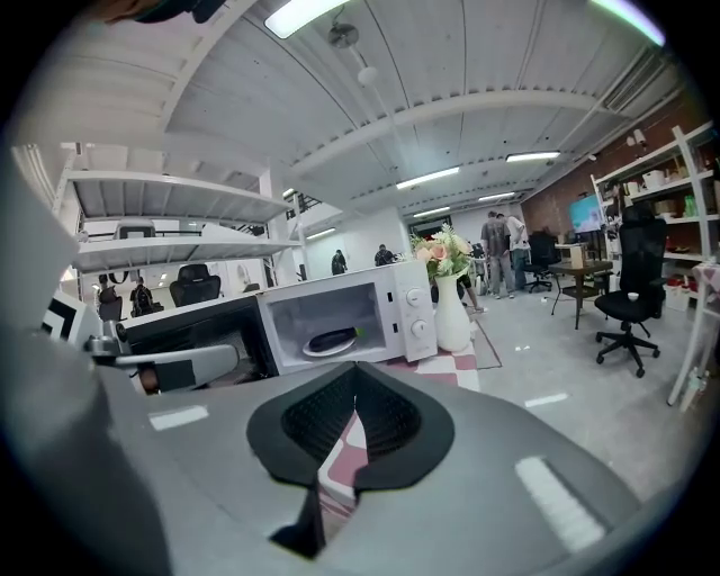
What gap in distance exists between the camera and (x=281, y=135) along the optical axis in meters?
1.656

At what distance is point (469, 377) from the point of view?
285 millimetres

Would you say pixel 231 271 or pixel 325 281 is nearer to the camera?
pixel 325 281

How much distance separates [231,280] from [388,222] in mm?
4721

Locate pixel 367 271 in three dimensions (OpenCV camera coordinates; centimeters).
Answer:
(1.9, -2.2, 39.1)

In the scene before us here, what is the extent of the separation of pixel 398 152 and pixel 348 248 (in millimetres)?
2876

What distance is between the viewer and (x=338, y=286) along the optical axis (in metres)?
0.392

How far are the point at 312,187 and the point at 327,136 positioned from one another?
1.126m

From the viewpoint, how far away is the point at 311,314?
26.42 inches

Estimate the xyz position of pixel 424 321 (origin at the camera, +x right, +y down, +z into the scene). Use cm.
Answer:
(14.8, 9.0, 36.5)

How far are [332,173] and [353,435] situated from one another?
3.517 m

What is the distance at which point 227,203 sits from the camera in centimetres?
119.9

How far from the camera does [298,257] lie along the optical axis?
16.825ft

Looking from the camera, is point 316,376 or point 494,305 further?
point 494,305

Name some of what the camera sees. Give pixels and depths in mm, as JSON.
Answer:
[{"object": "white plate", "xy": [306, 351], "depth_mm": 424}, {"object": "food", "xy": [334, 336], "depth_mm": 442}]

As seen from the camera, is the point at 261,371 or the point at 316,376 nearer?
the point at 316,376

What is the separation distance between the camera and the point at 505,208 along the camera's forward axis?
13.116 feet

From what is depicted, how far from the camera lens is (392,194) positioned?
3.893 m
